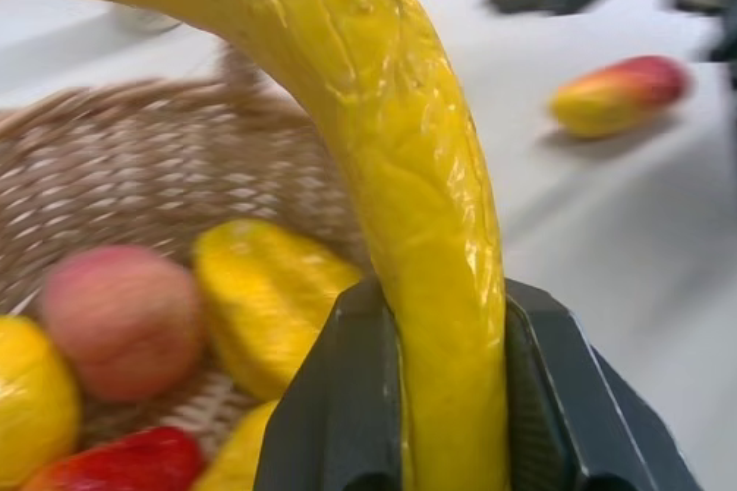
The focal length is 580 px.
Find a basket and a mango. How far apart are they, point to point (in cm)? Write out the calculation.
Basket: at (147, 163), depth ≈ 25.1 cm
Mango: at (117, 305), depth ≈ 21.5 cm
Gap across the image ≈ 5.9 cm
Depth gap = 25.1 - 21.5 = 3.6 cm
Distance = √(gap across the image² + depth gap²) = √(5.9² + 3.6²) = 6.9 cm
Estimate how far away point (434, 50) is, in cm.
7.8
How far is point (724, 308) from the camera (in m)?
0.306
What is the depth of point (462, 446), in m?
0.069
